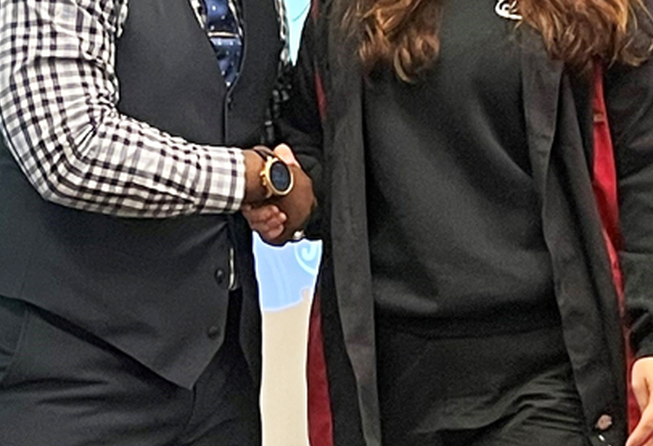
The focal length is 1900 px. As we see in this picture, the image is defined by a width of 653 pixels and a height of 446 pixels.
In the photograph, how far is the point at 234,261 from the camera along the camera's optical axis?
7.91ft

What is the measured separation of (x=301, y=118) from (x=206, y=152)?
280 mm

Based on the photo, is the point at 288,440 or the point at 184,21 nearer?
the point at 184,21

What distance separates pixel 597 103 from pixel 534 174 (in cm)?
12

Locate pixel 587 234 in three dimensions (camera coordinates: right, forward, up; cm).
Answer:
(31, 227, -1)

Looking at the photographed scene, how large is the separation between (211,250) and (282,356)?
2700mm

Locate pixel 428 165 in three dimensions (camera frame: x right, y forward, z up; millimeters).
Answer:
(125, 2324, 71)

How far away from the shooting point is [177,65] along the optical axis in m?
2.33

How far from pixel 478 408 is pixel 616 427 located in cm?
16

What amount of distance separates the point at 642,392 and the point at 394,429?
0.31 m

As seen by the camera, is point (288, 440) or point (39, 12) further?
point (288, 440)

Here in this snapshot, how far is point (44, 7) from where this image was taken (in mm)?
2239

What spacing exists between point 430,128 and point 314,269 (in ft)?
9.12

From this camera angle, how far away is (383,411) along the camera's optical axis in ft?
7.73

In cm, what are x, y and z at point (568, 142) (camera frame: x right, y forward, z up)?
(29, 229, 10)

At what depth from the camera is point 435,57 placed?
2.30 meters

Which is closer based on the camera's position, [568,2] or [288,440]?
[568,2]

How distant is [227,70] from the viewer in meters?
2.40

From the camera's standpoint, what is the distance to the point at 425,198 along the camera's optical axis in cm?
231

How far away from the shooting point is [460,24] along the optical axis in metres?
2.33

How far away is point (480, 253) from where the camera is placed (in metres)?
2.28
